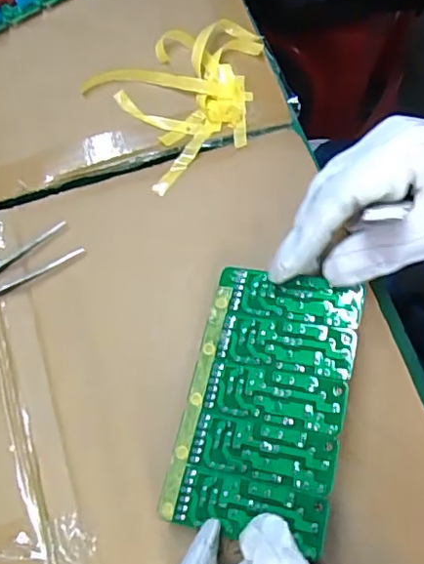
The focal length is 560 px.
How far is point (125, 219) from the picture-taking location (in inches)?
13.28

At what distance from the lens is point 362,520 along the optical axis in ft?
0.890

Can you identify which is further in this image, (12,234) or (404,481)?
(12,234)

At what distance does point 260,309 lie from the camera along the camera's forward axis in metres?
0.288

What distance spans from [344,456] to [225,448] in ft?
0.210

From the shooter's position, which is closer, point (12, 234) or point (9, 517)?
point (9, 517)

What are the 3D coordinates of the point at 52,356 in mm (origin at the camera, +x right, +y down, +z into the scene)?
(-86, 41, 312)

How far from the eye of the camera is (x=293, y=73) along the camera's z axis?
0.818 metres

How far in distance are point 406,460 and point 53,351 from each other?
0.196m

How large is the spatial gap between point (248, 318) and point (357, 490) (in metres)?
0.102

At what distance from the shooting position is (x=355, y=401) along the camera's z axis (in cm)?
29.0

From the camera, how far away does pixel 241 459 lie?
26.0 cm

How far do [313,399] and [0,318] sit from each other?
0.588 ft

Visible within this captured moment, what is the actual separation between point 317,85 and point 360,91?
78 millimetres

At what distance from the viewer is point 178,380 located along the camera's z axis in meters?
0.304

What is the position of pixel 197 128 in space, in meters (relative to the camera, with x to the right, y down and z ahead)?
(-0.008, -0.099, 0.356)

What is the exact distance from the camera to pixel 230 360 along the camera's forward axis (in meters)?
0.282

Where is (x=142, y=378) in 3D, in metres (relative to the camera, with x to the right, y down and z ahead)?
(-0.037, 0.052, 0.305)

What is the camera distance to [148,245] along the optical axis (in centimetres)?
33.1

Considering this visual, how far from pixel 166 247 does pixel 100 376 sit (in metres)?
0.082
